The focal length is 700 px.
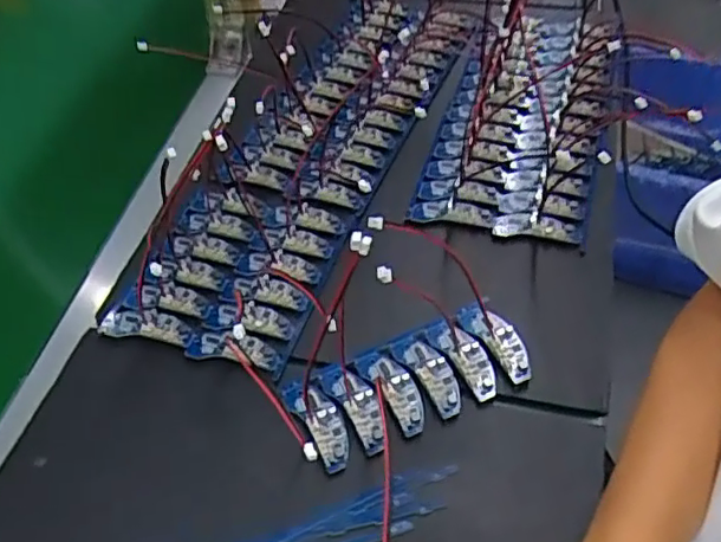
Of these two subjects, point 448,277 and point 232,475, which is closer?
point 232,475

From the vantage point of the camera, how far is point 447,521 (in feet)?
1.34

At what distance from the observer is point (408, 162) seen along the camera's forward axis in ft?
2.00

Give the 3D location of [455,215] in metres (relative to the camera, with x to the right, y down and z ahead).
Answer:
(0.075, -0.043, 0.555)

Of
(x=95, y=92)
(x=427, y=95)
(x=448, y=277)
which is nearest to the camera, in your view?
(x=448, y=277)

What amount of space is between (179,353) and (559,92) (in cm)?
40.0

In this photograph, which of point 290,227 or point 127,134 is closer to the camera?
point 290,227

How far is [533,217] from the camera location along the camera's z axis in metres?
0.54

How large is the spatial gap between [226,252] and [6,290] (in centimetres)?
58.2

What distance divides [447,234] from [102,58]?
1033 mm

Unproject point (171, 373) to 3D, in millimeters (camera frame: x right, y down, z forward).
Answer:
(-129, 70, 480)

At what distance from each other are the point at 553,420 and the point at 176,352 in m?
0.26

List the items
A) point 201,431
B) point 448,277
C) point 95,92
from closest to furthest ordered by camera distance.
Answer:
1. point 201,431
2. point 448,277
3. point 95,92

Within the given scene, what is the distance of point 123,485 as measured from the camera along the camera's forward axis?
43.2 cm

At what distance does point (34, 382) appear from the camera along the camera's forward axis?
1.608ft

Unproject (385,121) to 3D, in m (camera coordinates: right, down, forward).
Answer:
(0.023, -0.134, 0.631)

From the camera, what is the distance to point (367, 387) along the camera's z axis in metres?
0.46

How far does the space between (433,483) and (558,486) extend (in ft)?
0.25

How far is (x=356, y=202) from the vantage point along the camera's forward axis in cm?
57.3

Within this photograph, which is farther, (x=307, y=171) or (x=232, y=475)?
(x=307, y=171)

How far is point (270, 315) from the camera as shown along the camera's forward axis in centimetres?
49.8

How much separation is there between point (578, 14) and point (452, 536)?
20.69 inches

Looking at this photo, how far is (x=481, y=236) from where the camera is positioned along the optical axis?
1.790 ft
